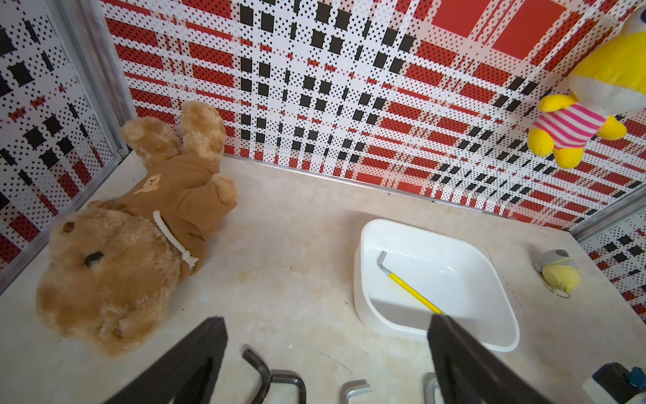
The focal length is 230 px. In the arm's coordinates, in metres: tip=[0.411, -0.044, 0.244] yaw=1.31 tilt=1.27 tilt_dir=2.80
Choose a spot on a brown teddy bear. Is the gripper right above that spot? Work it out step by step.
Brown teddy bear: pixel (132, 244)
Going straight down, the gripper lands at: (270, 400)
Error right in the picture ≈ -0.165 m
Error up in the picture ≈ 0.100 m
Picture right, in the arm's axes = (cos(yaw), sin(yaw)) = (cos(1.31), sin(1.31)) = (0.258, 0.966)
Picture up, in the arm's axes = (-sin(yaw), cos(yaw)) = (-0.966, 0.258)
Move = error right × picture right + error up × picture up = -0.165 × (0.258, 0.966) + 0.100 × (-0.966, 0.258) = (-0.139, -0.134) m
Goal = tip + move = (0.411, -0.044) + (-0.139, -0.134) = (0.272, -0.178) m
Distance to move = √((-0.139)² + (-0.134)²) = 0.193 m
Lined up (within 0.02 m)? 0.193 ≥ 0.02, so no
